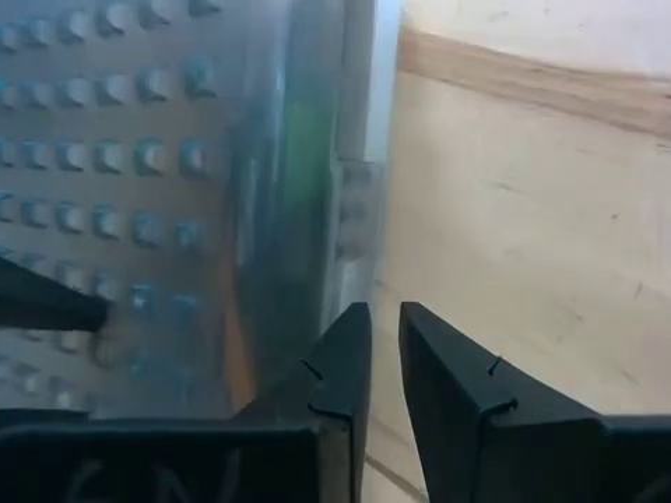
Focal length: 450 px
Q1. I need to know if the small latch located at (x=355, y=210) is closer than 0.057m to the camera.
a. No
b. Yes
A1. a

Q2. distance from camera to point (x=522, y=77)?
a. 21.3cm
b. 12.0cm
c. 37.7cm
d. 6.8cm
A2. b

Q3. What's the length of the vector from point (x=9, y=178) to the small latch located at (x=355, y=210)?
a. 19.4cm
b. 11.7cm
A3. b

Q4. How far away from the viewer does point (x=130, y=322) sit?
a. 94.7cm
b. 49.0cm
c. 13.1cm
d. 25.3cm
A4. c

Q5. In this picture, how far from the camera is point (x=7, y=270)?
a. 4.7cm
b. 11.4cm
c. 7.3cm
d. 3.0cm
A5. b

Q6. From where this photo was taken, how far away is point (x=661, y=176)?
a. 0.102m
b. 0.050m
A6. a

